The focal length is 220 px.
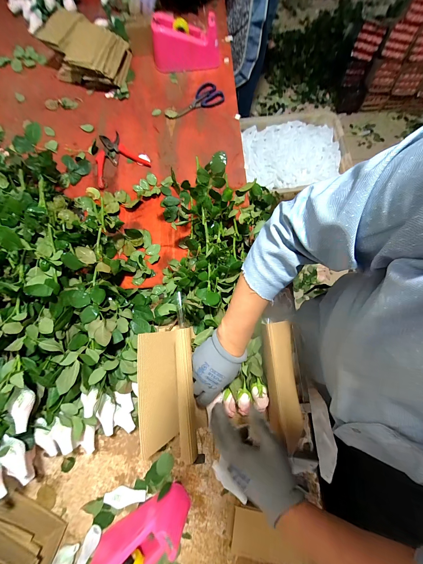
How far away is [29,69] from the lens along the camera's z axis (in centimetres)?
74.4

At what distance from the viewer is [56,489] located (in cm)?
48.8

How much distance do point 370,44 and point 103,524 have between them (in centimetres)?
279.0

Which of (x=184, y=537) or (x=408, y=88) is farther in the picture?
(x=408, y=88)

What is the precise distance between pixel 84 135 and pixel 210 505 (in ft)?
3.42

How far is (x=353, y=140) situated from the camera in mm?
1776

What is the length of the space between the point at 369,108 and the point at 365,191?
2428 millimetres

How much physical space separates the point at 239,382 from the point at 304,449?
228 mm

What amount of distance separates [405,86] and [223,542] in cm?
279.4

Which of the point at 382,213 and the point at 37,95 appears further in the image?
the point at 37,95

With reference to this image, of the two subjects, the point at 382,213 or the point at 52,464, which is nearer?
the point at 382,213

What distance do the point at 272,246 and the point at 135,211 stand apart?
45.6 centimetres

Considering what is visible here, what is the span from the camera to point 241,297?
0.38 m

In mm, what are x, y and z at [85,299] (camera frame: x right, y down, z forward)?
(-270, 38, 474)

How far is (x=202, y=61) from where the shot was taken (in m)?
0.73

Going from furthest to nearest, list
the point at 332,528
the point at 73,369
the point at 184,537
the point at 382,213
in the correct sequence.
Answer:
the point at 184,537 > the point at 73,369 > the point at 332,528 > the point at 382,213

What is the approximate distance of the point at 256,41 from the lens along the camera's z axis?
3.306ft

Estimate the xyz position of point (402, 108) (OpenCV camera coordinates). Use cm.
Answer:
(156.0, -141.3, 180.1)

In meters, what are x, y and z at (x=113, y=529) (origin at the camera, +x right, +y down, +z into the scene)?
(-0.204, 0.516, 0.461)

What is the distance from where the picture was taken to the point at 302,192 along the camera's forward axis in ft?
0.98

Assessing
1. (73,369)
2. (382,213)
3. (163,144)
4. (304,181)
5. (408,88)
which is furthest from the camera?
(408,88)

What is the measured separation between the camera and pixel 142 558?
0.41 m

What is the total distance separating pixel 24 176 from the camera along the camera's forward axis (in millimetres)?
600
